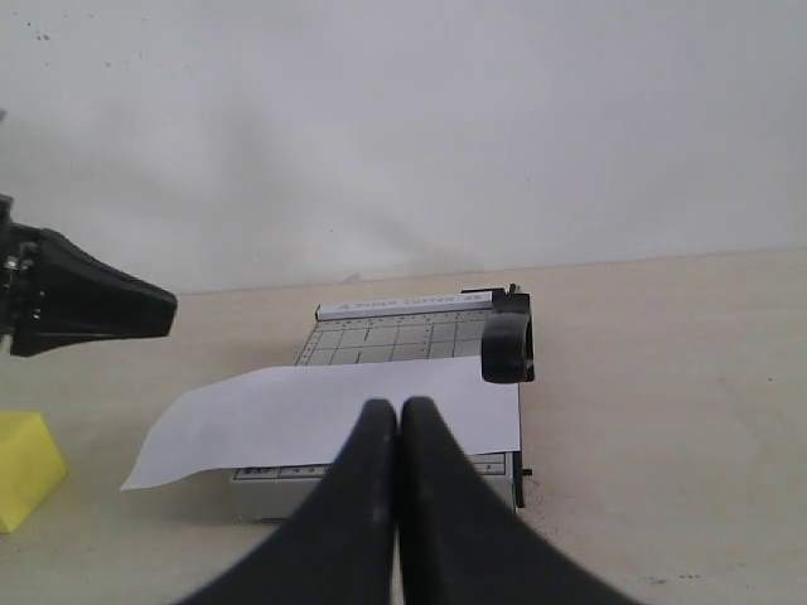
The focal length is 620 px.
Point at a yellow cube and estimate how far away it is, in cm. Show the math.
Pixel: (32, 463)
Edge pixels: (34, 412), (34, 509)
Size in the image = 509 - 412 = 97 px
Actual size ≈ 7.0 cm
Depth = focal length · actual size / size in the image = 620 · 7.0 / 97 = 44.7 cm
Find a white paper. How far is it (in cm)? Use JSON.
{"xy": [272, 416], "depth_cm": 44.4}
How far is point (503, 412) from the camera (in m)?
0.403
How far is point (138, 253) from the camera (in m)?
0.773
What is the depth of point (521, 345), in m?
0.243
